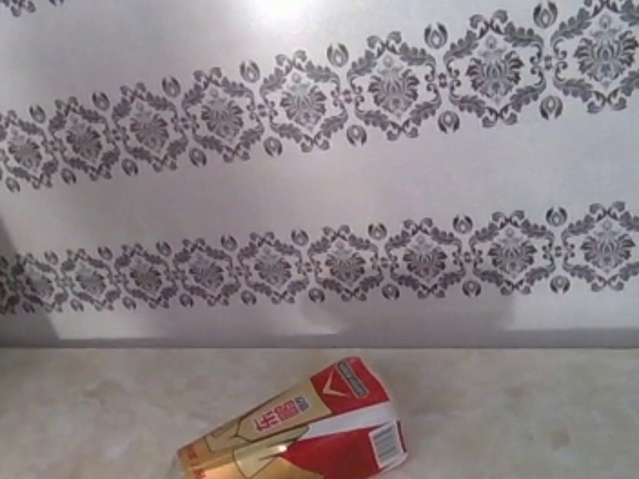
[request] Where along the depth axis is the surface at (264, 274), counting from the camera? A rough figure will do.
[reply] 580 millimetres
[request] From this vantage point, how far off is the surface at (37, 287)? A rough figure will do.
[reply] 653 millimetres
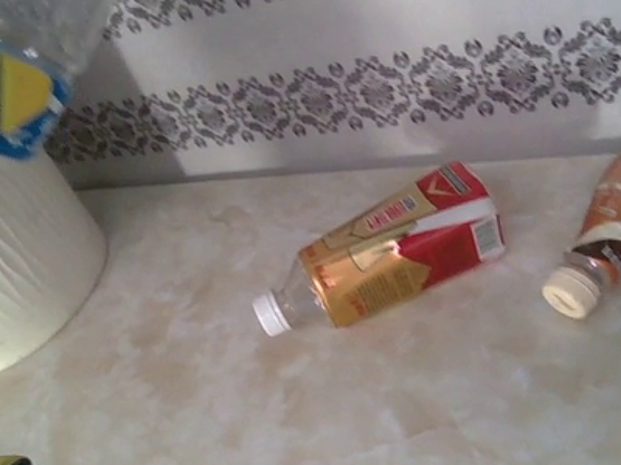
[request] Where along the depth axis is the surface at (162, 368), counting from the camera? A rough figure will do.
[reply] 492 millimetres
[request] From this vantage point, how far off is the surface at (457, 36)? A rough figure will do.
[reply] 475 millimetres
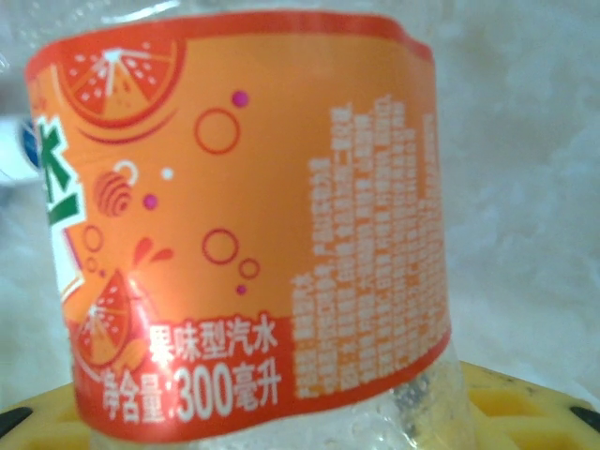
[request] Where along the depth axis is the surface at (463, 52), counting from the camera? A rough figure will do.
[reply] 214 millimetres
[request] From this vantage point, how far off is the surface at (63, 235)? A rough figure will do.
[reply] 55 millimetres
